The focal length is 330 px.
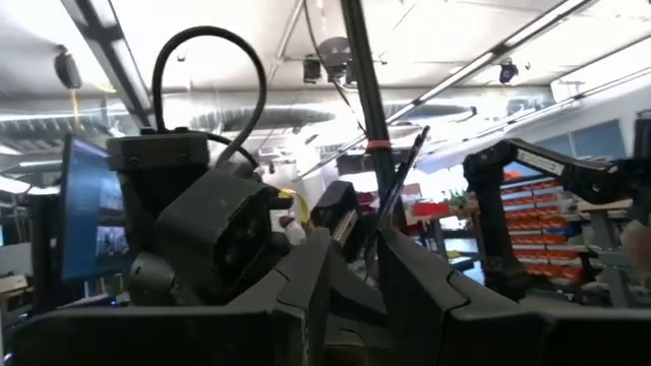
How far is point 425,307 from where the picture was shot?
0.071 meters

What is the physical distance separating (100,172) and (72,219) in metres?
0.195

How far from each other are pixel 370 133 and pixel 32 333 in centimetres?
63.7

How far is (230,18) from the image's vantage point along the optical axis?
2.924 metres

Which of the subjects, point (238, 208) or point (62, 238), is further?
point (62, 238)

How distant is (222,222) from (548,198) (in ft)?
12.227

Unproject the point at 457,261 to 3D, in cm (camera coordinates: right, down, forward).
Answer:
(149.4, 87.6, 380.5)

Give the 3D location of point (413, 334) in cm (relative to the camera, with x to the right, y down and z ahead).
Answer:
(2.0, 3.5, 7.8)

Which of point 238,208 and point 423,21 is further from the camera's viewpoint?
point 423,21

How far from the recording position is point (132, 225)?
20.7 cm

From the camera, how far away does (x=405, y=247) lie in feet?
0.287

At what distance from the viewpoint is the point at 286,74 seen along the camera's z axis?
3.947 m

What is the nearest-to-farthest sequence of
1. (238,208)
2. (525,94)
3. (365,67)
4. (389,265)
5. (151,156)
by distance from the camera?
(389,265) → (238,208) → (151,156) → (365,67) → (525,94)

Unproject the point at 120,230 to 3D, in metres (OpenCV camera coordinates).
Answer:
(-0.738, 0.157, 1.162)

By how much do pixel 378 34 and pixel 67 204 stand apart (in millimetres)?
3308

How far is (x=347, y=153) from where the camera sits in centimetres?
552.3

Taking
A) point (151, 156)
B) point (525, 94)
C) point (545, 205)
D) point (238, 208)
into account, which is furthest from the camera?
point (525, 94)

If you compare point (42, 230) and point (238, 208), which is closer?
point (238, 208)

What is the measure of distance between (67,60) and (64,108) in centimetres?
66.3

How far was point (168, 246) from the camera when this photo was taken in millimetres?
156

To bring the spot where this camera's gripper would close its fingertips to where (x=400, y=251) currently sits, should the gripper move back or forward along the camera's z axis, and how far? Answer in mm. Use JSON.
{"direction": "back", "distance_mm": 24}

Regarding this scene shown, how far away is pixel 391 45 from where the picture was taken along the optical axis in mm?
3695

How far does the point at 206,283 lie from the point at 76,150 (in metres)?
1.018

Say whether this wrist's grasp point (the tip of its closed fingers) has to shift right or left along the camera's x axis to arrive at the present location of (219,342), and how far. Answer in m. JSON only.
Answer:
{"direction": "left", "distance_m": 0.022}

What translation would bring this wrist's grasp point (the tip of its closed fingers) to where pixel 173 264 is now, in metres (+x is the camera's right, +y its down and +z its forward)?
(-0.088, 0.020, 0.055)

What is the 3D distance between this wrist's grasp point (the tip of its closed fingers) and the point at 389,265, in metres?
0.017

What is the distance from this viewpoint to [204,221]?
152 mm
